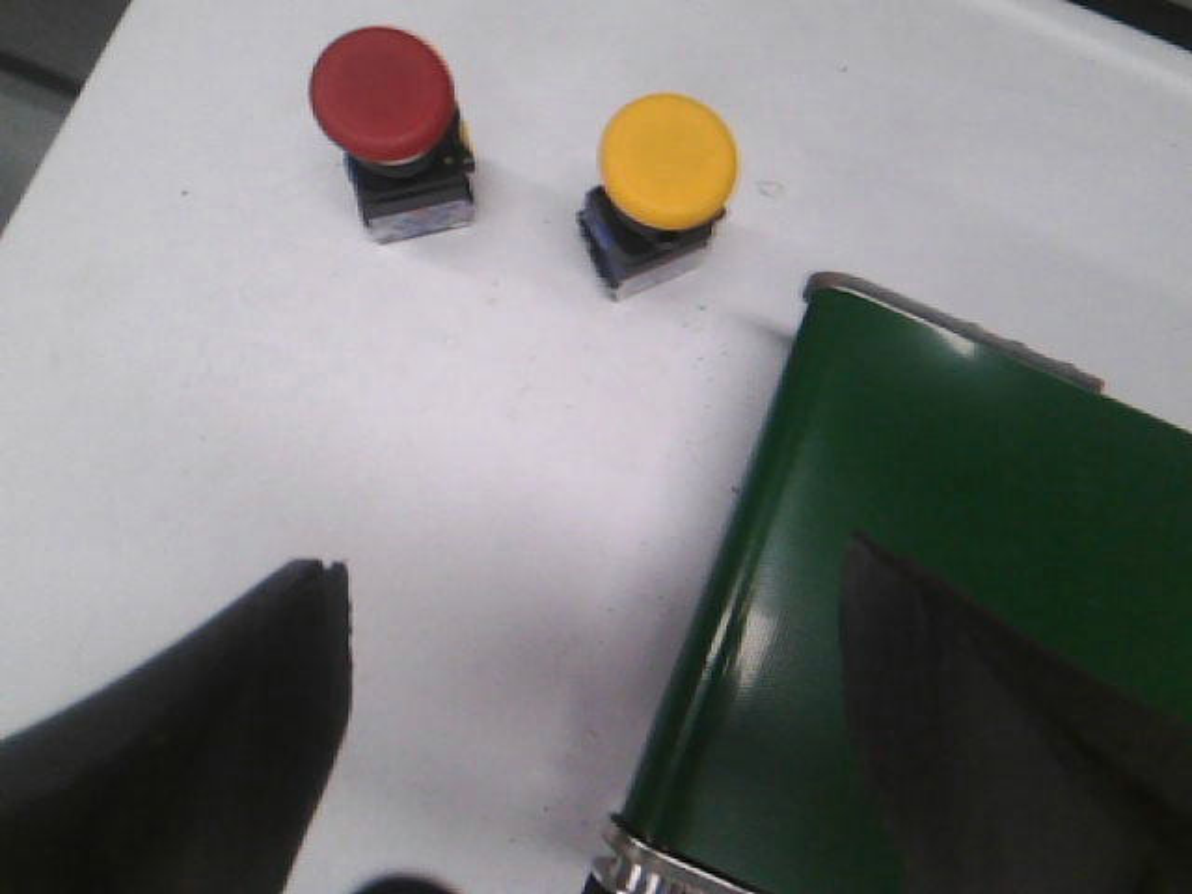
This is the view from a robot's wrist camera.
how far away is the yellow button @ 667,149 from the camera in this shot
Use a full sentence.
The distance from the camera to the yellow button @ 667,149 comes out to 24.8cm.
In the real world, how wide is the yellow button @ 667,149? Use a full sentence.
The yellow button @ 667,149 measures 3.7cm across.
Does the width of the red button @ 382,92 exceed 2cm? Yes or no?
Yes
